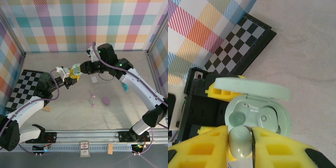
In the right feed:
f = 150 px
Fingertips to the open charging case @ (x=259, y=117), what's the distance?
Looks like 1.1in.
